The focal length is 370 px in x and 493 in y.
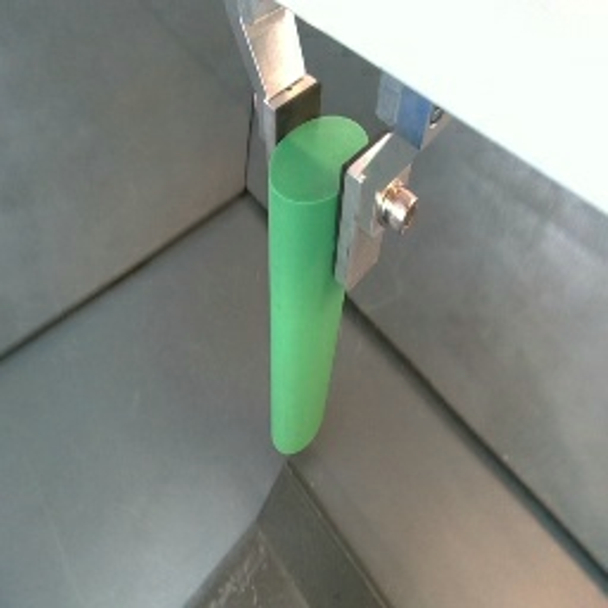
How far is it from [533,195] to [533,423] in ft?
0.393

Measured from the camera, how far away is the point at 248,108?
0.393 meters

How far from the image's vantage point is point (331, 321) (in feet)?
0.541

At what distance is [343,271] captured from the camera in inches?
5.10

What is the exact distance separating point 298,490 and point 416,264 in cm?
16.3

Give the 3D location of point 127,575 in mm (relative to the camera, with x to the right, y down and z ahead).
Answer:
(-106, 127, 231)

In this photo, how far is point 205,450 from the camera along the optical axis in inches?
10.64

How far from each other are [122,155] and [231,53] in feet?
0.451

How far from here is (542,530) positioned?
0.251 metres

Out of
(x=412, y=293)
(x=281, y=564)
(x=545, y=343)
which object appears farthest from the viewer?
(x=412, y=293)

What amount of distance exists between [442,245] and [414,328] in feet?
0.176

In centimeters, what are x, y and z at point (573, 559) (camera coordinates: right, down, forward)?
(18.2, 12.5, 24.3)

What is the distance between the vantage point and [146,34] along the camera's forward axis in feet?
1.101

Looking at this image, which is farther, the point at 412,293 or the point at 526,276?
the point at 412,293

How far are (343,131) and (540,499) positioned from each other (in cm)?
24.0

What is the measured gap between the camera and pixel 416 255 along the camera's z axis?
0.984 feet

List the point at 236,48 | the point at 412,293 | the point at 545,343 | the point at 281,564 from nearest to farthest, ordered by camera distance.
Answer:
the point at 281,564 < the point at 545,343 < the point at 412,293 < the point at 236,48

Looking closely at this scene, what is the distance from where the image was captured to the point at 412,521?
0.825 feet

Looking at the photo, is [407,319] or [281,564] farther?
[407,319]

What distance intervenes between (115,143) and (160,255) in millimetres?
83

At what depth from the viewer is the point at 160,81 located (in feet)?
1.130

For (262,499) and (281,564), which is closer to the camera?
(281,564)

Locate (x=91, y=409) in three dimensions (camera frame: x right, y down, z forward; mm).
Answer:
(-157, 59, 282)
